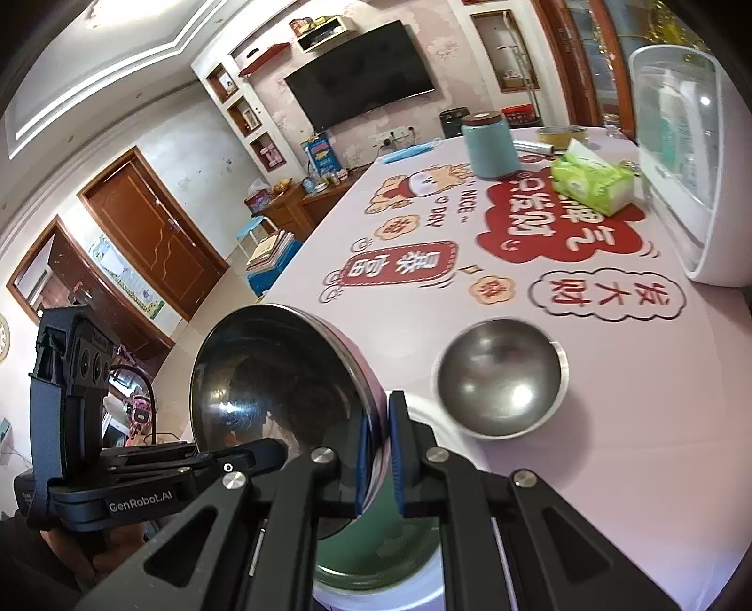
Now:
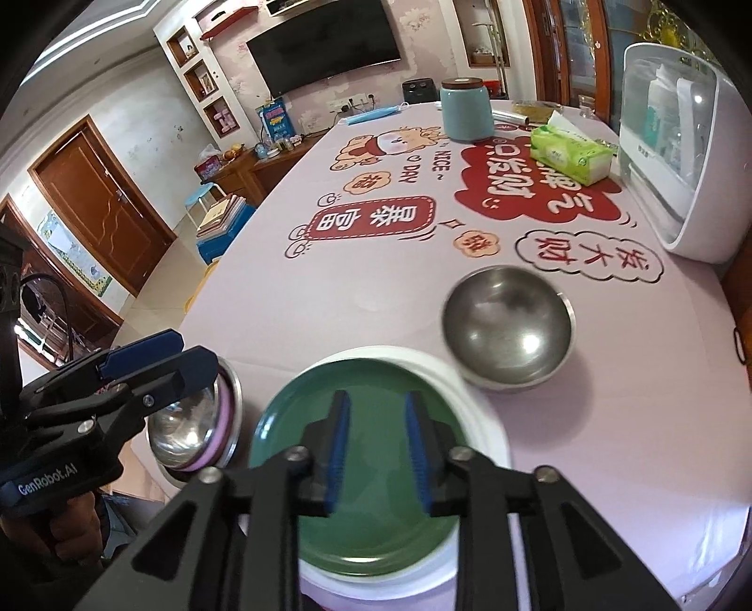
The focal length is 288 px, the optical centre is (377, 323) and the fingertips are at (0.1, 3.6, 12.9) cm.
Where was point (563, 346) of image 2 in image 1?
[550, 399]
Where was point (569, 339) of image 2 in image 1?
[557, 393]
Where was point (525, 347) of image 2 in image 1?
[516, 398]
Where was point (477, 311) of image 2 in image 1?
[471, 364]
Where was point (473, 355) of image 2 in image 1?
[464, 408]
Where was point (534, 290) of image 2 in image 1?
[528, 341]
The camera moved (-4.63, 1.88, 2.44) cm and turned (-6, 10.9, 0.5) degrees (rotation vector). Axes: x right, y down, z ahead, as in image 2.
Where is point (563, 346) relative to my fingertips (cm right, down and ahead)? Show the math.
Match in image 1: (550, 399)
Lens distortion: large, but it has little effect on this depth
Without the rotation = (550, 399) rotated by (6, -10.9, -0.5) degrees = (480, 361)
Parallax in x = 480 - 563 = -83 px
Pixels from centre = 480 - 377 = 103 px
Depth = (focal length * move right - pixels from centre * move ahead) / parallax = (288 * (-4.63) - 103 * 2.44) / (-83) = (-1333.44 - 251.32) / (-83) = -1584.76 / (-83) = 19.1 cm
Right of the camera ~ 14.6 cm
Down from the camera ~ 1.7 cm
From the fingertips = (right, down, depth) - fingertips = (14.6, 1.7, 19.1) - (0.1, 3.6, 12.9) = (14.5, -1.9, 6.2) cm
Between the fingers? no
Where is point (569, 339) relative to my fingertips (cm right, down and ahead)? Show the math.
Match in image 1: (557, 393)
Lens distortion: too large to triangulate
Depth by eye ~ 18.0 cm
Right of the camera ~ 14.4 cm
Down from the camera ~ 1.2 cm
From the fingertips = (right, down, depth) - fingertips = (14.4, 1.2, 18.0) - (0.1, 3.6, 12.9) = (14.3, -2.4, 5.1) cm
Between the fingers? no
